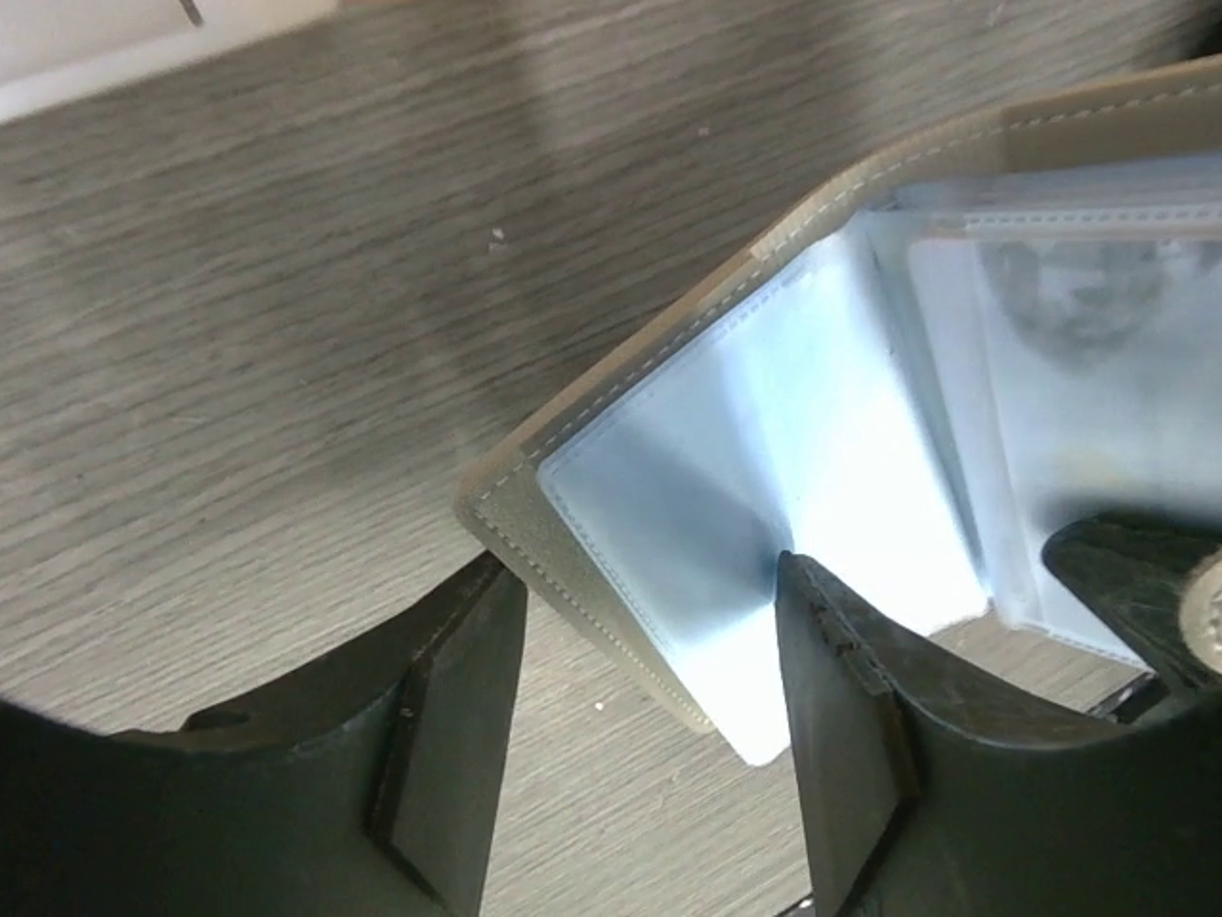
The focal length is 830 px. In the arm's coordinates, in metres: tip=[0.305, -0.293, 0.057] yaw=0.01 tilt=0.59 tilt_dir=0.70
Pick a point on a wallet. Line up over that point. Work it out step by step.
Wallet: pixel (1110, 304)
Where the gripper would land: (645, 561)
Offset right in the image ≈ 0.045 m
Offset up in the image ≈ 0.056 m
Image right, in the arm's axes = (cos(yaw), sin(yaw)) = (cos(0.01), sin(0.01)) = (1.000, 0.010)
Image up, in the arm's axes = (-sin(yaw), cos(yaw)) = (-0.010, 1.000)
Move = offset right × image right + offset up × image up = 0.045 × (1.000, 0.010) + 0.056 × (-0.010, 1.000) = (0.044, 0.056) m
Goal = tip + move = (0.305, -0.293) + (0.044, 0.056) = (0.349, -0.237) m
Distance to move = √(0.044² + 0.056²) = 0.071 m
Already lined up (within 0.02 m)? 0.071 ≥ 0.02, so no
